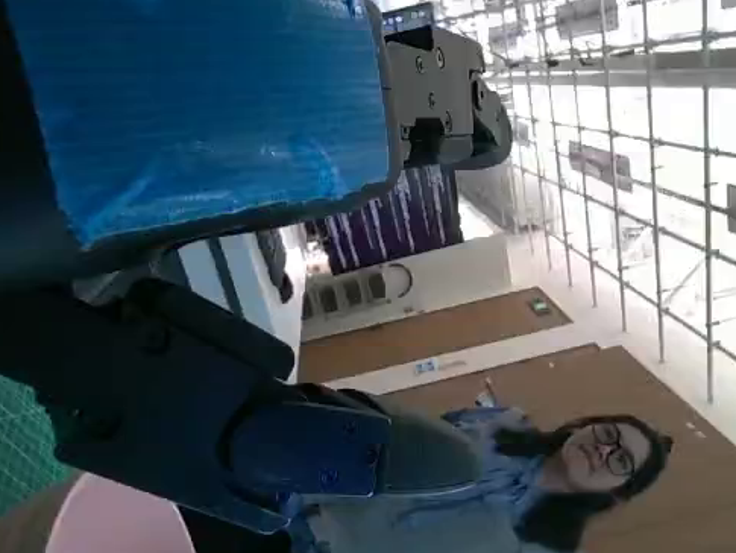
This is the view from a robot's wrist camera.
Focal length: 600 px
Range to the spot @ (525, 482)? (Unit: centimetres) It's 116.5 centimeters away.
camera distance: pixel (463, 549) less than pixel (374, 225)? yes
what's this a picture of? a sideways close-up of a robot gripper in a bright indoor space, with a person in glasses and a blue top behind it.
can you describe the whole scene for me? dark robotic gripper parts fill the left side, with a shiny blue covering on the upper one. behind them is a tilted view of an indoor space with brown panels, pale walls and a purple patterned panel, and a bright metal grid runs down the right. someone with long dark hair and glasses is near the bottom, next to a pink rounded object in the corner.
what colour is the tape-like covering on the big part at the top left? bright blue
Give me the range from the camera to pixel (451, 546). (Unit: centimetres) Pixel (451, 546) sits about 111.6 centimeters away.
